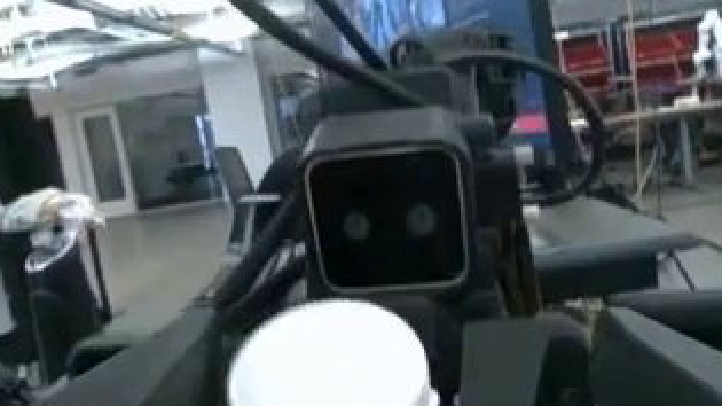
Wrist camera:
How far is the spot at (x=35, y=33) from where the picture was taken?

183.4 inches

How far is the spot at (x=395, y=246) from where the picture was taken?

8.4 inches

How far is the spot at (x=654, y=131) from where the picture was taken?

209.7 inches

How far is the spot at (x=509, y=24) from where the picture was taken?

27.9 inches

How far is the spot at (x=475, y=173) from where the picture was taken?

8.3 inches

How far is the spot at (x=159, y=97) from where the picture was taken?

192.3 inches

